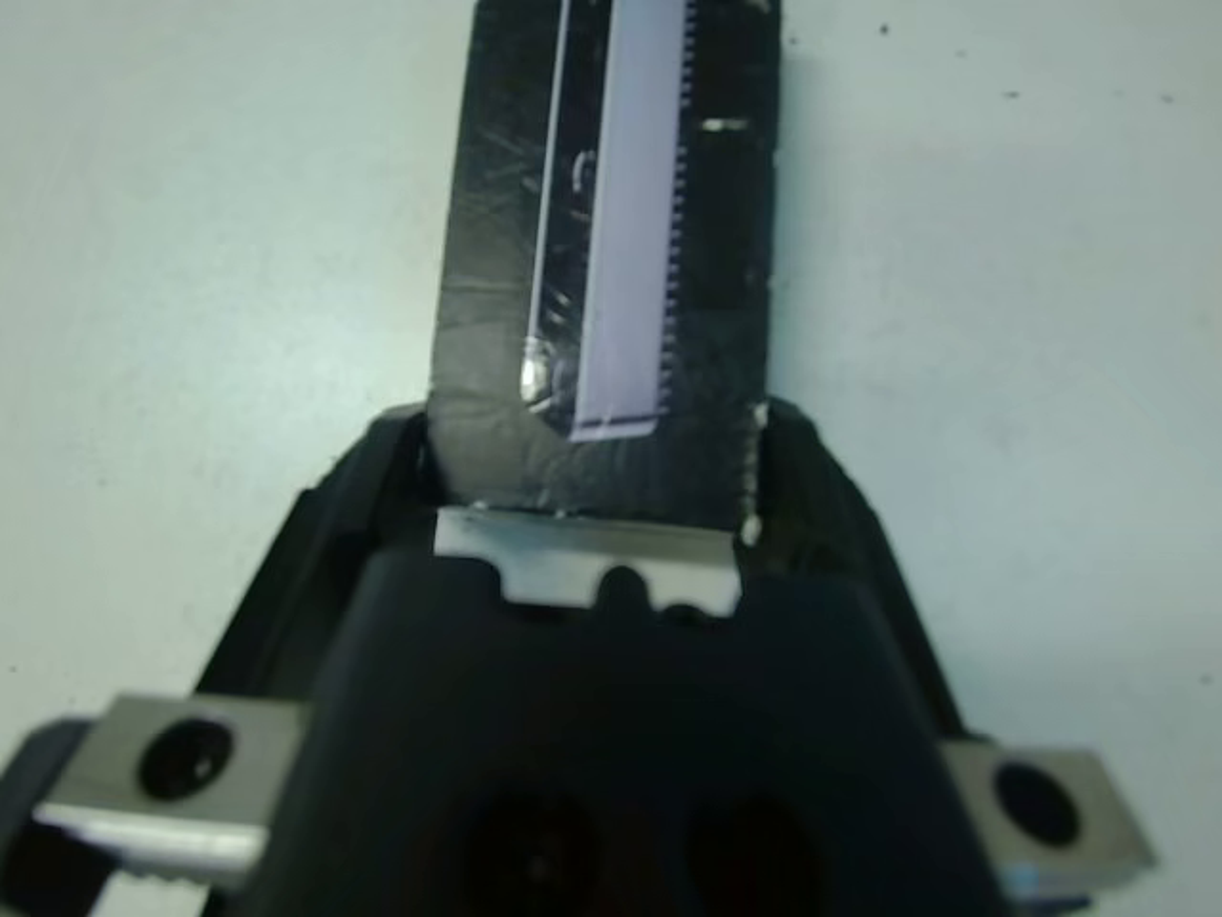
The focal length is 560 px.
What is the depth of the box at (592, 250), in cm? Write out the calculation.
Actual size ≈ 5.5 cm
Opposite edges: (448, 237), (769, 267)
Size in the image = sqrt((769 - 448)^2 + (267 - 237)^2) = 322 px
Depth = focal length * actual size / size in the image = 560 * 5.5 / 322 = 9.6 cm
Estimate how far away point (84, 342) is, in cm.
12.0
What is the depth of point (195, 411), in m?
0.12
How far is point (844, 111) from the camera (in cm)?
11.9
